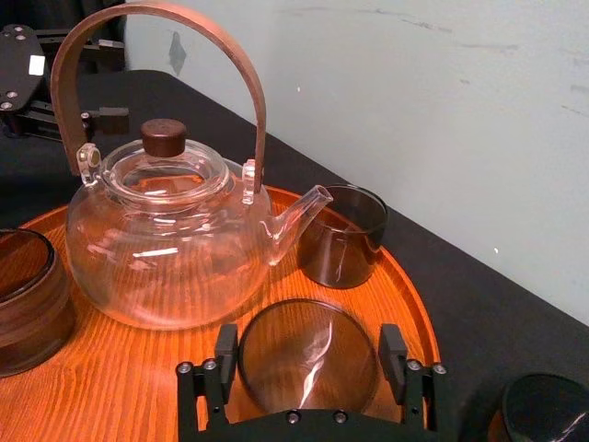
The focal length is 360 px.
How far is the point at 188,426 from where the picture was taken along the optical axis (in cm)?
13.0

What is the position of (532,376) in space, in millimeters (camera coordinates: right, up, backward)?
(119, -75, -181)

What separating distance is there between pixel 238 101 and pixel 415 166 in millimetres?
343

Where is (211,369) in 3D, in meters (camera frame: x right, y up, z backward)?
(-0.035, -0.059, -0.150)

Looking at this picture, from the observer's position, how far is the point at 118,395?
20.8 centimetres

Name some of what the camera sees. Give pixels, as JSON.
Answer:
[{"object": "glass", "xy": [308, 355]}]

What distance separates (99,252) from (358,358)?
0.162m

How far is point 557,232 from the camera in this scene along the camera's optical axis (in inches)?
11.68

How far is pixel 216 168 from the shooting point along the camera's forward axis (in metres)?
0.243

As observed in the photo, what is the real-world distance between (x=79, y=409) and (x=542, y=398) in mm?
250

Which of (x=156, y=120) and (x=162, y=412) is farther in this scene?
(x=156, y=120)

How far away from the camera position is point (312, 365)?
7.59 inches

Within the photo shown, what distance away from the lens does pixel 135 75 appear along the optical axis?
0.730 m

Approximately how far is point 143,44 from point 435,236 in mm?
799

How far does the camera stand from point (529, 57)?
270 mm

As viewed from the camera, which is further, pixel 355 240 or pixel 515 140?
pixel 515 140

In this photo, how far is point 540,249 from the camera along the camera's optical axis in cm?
31.1

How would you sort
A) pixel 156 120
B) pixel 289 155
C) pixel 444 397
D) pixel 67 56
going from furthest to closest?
pixel 289 155
pixel 156 120
pixel 67 56
pixel 444 397
